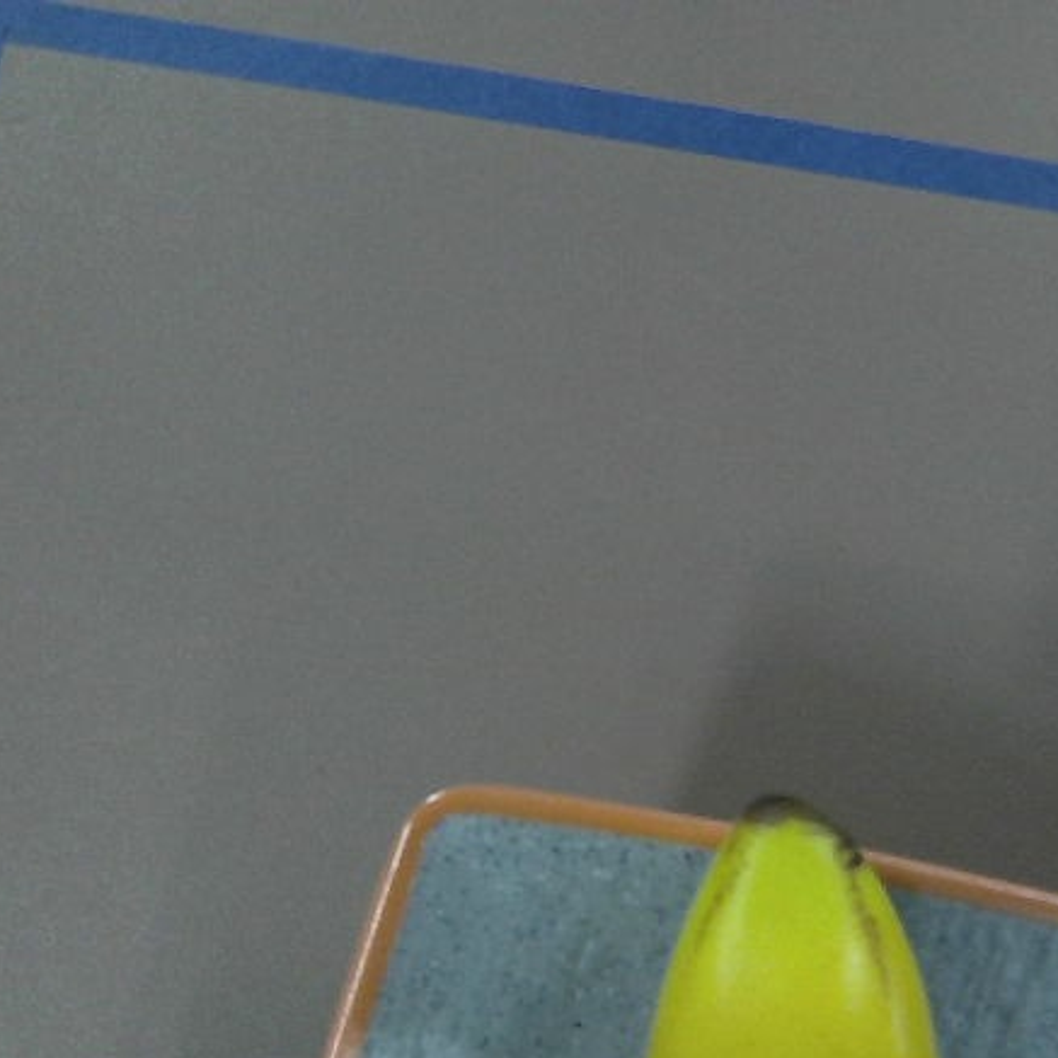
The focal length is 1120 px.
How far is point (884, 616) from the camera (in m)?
0.223
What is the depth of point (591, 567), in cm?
22.3
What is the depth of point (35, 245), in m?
0.229
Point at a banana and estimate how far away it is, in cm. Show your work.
Position in the image: (790, 1039)
Edges: (667, 979), (921, 979)
Size in pixels = 921 − 667 = 254 px
Physical size ≈ 3.2 cm
Depth = focal length × physical size / size in pixels = 1120 × 3.2 / 254 = 14.1 cm
